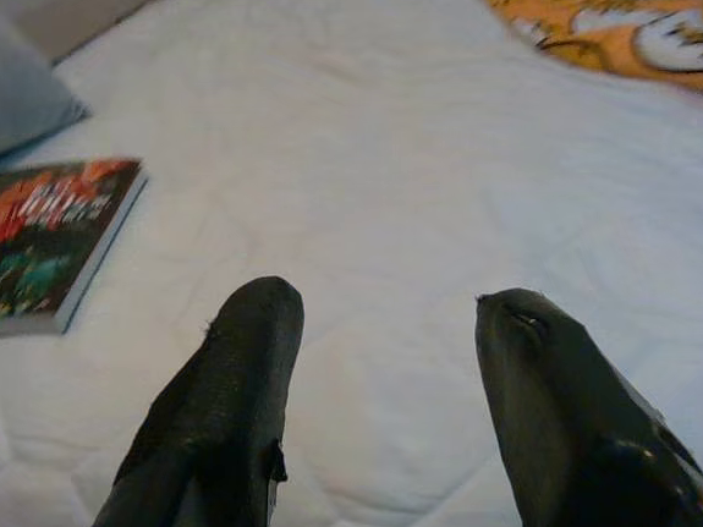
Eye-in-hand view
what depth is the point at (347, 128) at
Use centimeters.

The point at (347, 128) sits about 55.7 centimeters away.

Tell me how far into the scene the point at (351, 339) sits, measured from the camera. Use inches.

Looks like 12.7 inches.

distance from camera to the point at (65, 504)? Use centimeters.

That's 28.1 centimeters.

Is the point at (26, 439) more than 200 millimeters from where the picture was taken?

Yes.

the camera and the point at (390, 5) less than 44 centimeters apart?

No.

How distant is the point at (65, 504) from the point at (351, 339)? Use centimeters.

roughly 19.0 centimeters

